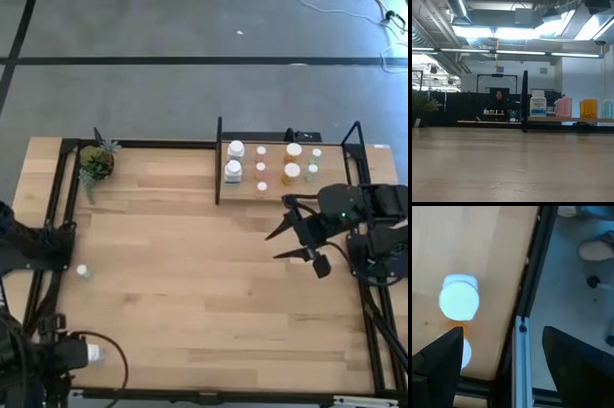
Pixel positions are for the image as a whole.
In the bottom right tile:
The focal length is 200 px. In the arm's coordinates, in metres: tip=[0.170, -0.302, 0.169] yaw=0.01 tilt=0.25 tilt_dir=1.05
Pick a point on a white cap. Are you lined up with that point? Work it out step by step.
White cap: pixel (459, 300)
Where the gripper would land: (475, 299)
Gap right in the picture ≈ -0.023 m
Gap up in the picture ≈ 0.009 m
Picture right, in the arm's axes = (cos(yaw), sin(yaw)) = (cos(0.01), sin(0.01)) = (1.000, 0.010)
Picture up, in the arm's axes = (-sin(yaw), cos(yaw)) = (-0.010, 1.000)
Move = gap right · picture right + gap up · picture up = -0.023 · (1.000, 0.010) + 0.009 · (-0.010, 1.000) = (-0.023, 0.009) m
New position = tip + move = (0.170, -0.302) + (-0.023, 0.009) = (0.147, -0.293) m
Distance to move = √((-0.023)² + 0.009²) = 0.025 m
Lined up (within 0.02 m)? 0.025 ≥ 0.02, so no
